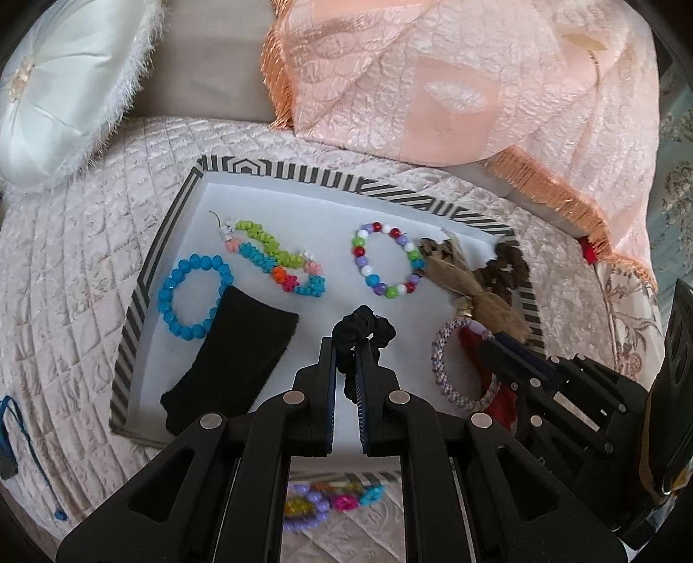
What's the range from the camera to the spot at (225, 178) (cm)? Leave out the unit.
22
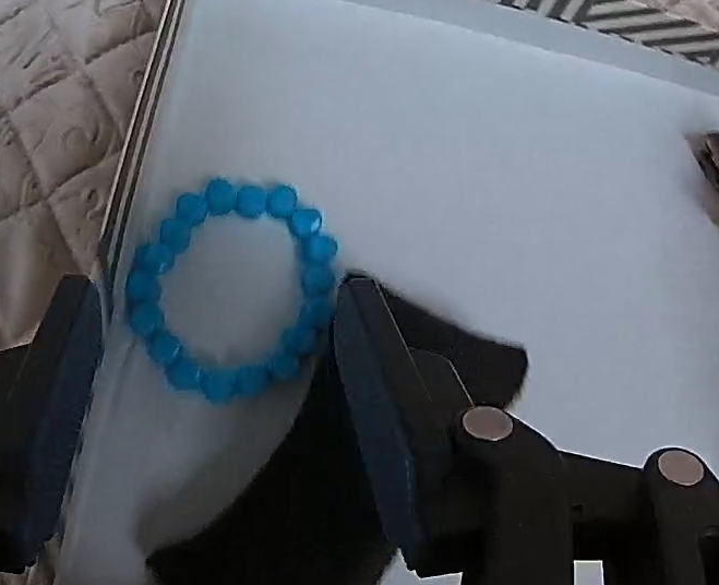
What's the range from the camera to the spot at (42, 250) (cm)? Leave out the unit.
18
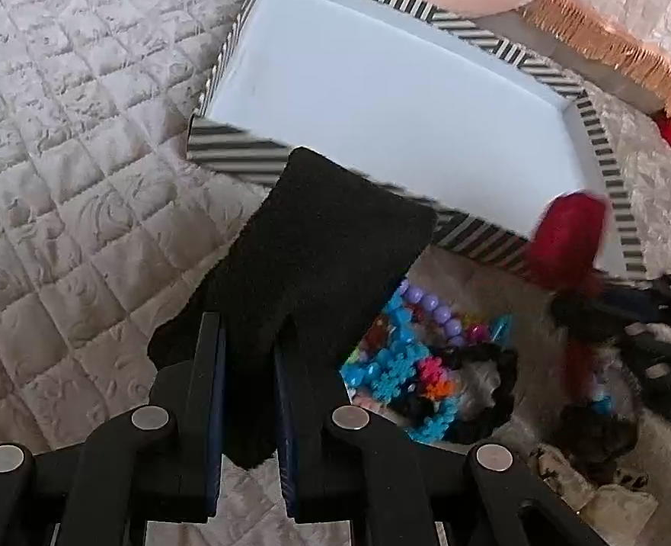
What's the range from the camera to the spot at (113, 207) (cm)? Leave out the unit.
21
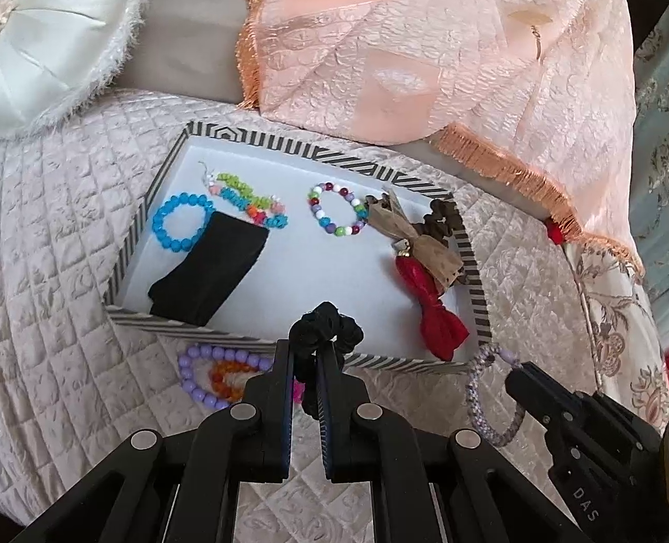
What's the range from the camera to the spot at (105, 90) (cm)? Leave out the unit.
35
